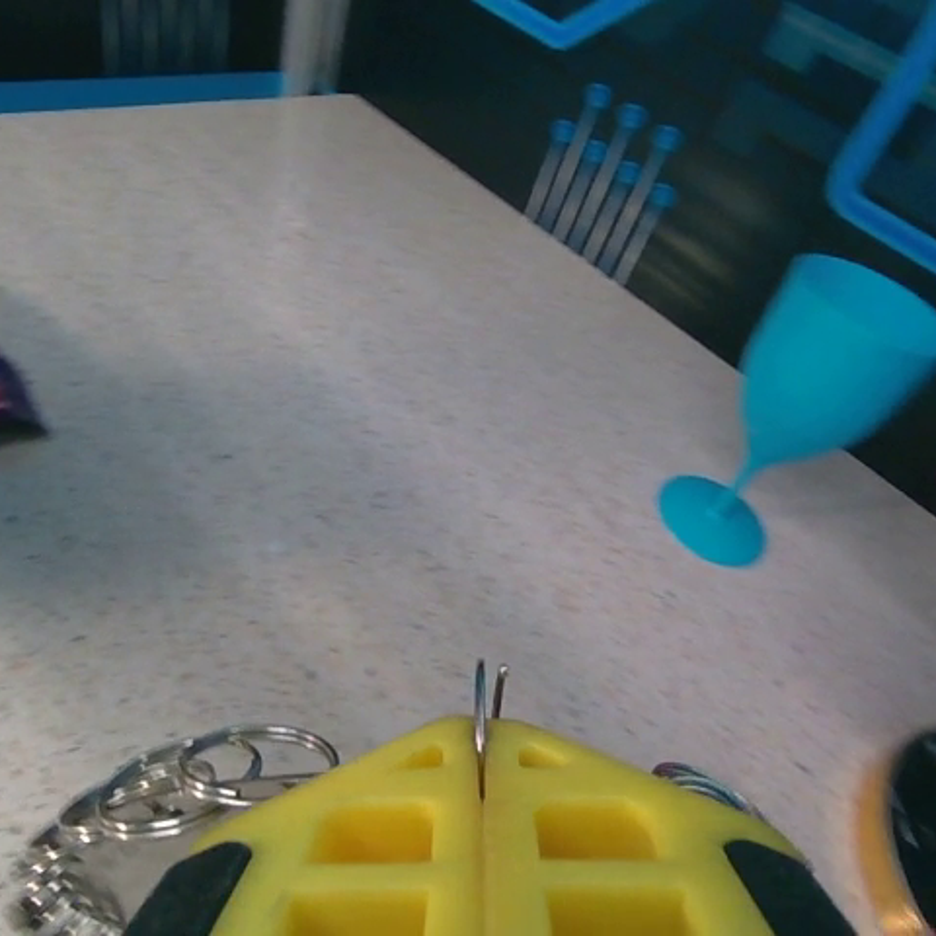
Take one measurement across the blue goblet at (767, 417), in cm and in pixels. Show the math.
Real size ≈ 18.3 cm
Endpoints: (666, 524), (896, 283)
Size in the image = √((896 − 666)² + (524 − 283)²) = 333 px
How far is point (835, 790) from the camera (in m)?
0.369
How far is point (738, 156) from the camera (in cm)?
56.9
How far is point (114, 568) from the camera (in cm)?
34.3
